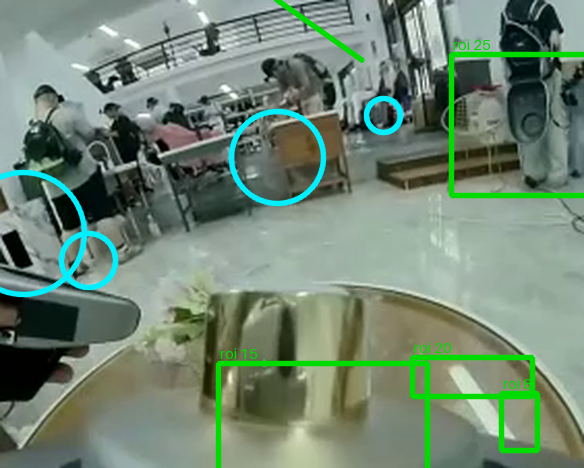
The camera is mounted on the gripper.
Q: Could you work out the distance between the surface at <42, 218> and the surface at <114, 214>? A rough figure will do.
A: 1.2 m
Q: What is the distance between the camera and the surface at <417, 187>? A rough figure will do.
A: 2.4 m
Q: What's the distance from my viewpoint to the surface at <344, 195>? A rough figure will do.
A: 2.6 m
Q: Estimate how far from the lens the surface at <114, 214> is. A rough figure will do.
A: 2.3 m
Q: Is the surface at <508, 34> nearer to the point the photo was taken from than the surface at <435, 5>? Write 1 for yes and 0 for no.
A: 1
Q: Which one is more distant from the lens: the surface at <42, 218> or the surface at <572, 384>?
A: the surface at <42, 218>
